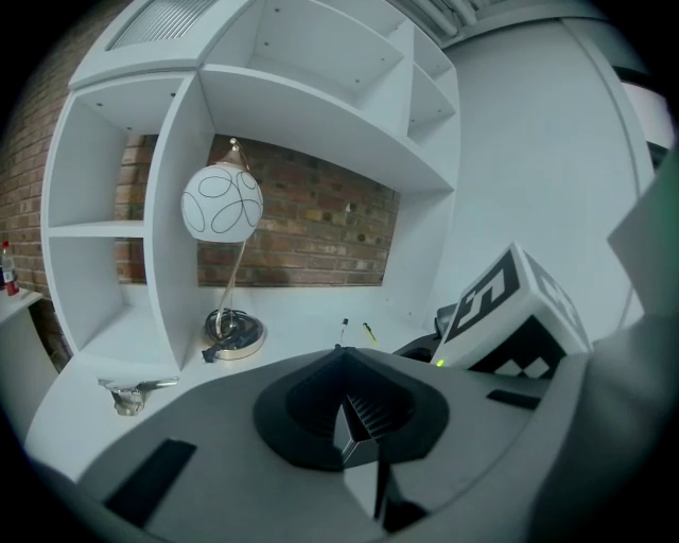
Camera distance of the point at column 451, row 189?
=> 44.8 centimeters
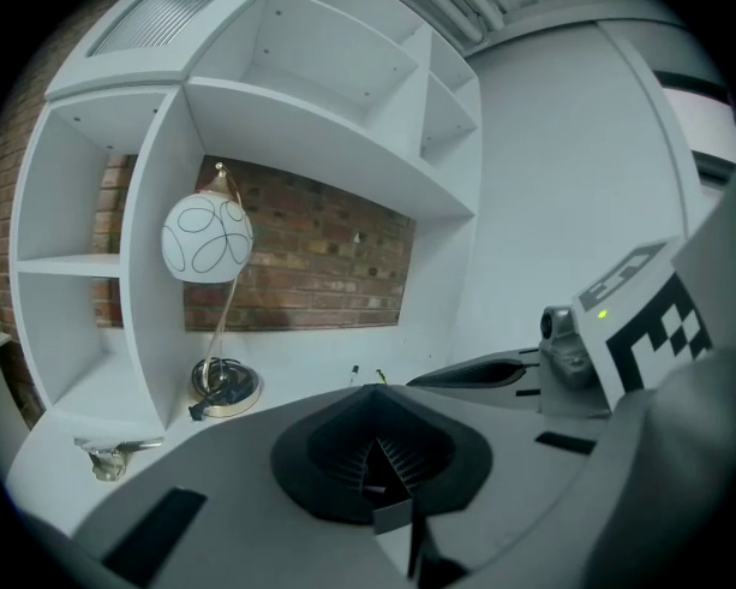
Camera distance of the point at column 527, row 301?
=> 38.5 centimeters
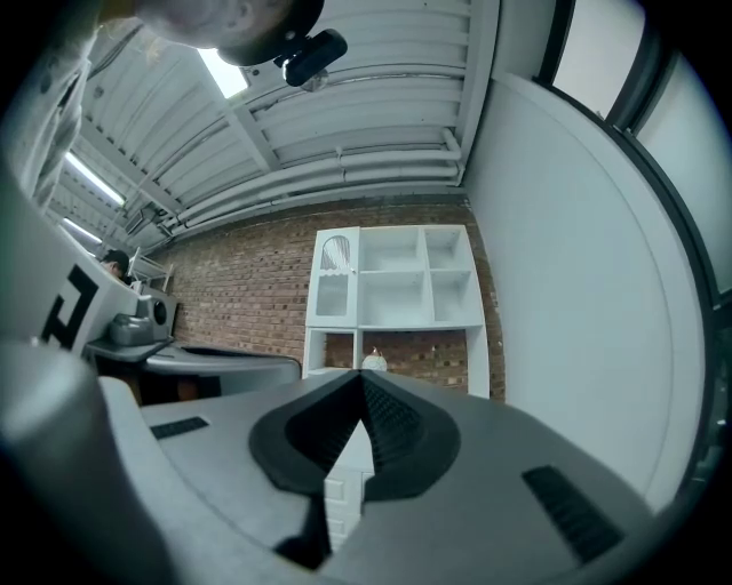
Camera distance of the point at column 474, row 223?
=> 136.4 centimeters
